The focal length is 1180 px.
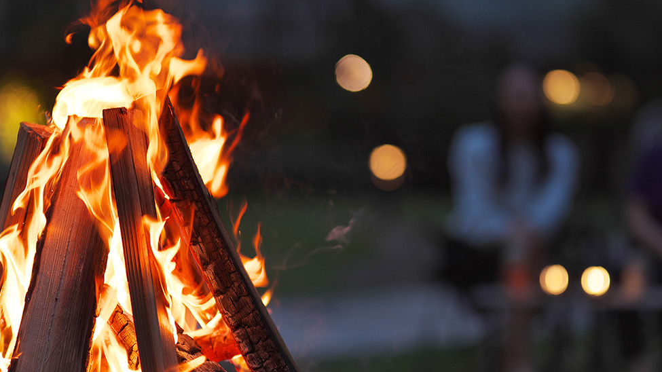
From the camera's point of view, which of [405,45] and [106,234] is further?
[405,45]

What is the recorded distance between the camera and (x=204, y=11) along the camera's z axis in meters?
8.54

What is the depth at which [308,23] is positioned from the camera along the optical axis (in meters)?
8.53

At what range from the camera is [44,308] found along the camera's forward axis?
2174 mm

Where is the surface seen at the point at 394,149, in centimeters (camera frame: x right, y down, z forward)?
(95, -54, 1783)

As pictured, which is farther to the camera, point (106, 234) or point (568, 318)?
point (568, 318)

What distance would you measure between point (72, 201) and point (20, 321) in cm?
25

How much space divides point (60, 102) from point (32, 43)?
5.79 meters

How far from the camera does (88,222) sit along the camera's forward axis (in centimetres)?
223

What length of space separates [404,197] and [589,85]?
3488 mm

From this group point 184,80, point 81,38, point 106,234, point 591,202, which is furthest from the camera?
point 591,202

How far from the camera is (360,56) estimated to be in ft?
28.7

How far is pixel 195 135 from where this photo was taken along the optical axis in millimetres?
2758

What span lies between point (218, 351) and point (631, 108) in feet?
55.4

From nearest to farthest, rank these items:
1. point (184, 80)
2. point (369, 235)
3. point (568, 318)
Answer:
point (184, 80), point (568, 318), point (369, 235)

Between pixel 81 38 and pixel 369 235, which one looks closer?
pixel 81 38

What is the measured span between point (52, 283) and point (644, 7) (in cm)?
1759

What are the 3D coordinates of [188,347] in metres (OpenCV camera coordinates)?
(-0.28, 0.31, 2.27)

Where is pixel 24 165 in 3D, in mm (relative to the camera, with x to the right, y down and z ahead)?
(-613, -40, 2348)

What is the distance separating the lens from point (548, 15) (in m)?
18.4

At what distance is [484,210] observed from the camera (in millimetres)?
5870

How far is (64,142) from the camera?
7.59ft

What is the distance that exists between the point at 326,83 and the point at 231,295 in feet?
22.1
